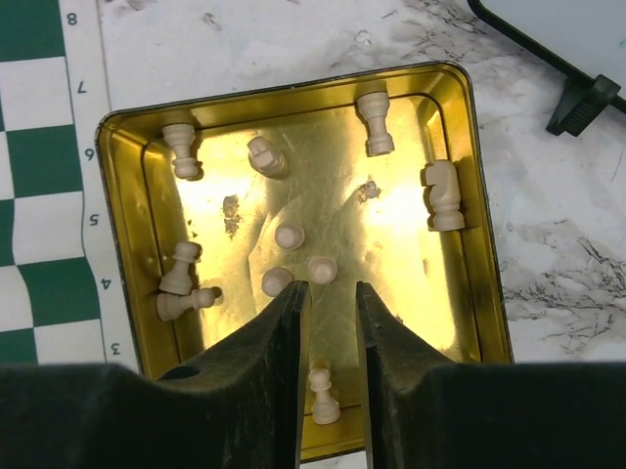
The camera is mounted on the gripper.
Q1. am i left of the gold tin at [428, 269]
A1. yes

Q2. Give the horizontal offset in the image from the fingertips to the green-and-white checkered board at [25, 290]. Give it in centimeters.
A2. left by 17.2

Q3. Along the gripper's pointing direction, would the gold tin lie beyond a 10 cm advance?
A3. no

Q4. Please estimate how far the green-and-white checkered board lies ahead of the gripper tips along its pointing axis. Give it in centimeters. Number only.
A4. 4.6

